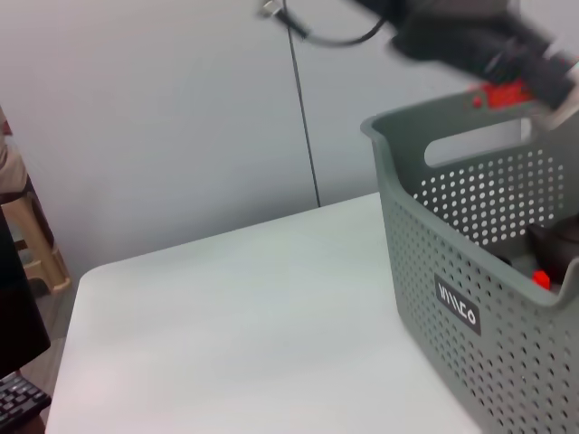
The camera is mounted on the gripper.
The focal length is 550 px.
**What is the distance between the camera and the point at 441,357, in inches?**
~16.4 inches.

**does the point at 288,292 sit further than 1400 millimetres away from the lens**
Nope.

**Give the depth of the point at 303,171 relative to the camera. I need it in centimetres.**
~84.0 centimetres.

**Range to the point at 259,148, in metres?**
~0.812 metres.

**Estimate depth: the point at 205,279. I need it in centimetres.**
~66.8 centimetres.

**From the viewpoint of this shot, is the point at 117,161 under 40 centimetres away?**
Nope.

